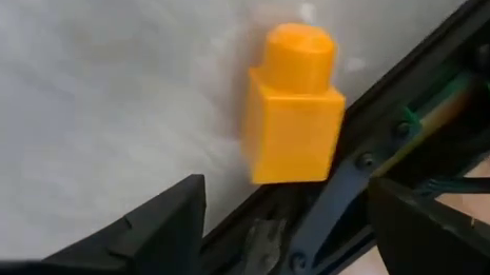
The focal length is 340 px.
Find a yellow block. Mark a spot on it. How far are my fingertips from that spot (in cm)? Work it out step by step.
Where the fingertips would meet: at (292, 190), depth ≈ 10.9 cm
Yellow block: at (294, 100), depth ≈ 12.7 cm
Forward = object depth - fingertip depth = 12.7 - 10.9 = 1.8 cm
Right of the fingertips ≈ 0.3 cm
Down from the fingertips ≈ -3.0 cm
Straight-line distance = sqrt(forward^2 + right^2 + down^2) = sqrt(1.8^2 + 0.3^2 + (-3.0)^2) = 3.5 cm
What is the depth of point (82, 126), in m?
0.15
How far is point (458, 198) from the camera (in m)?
0.22
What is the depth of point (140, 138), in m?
0.15
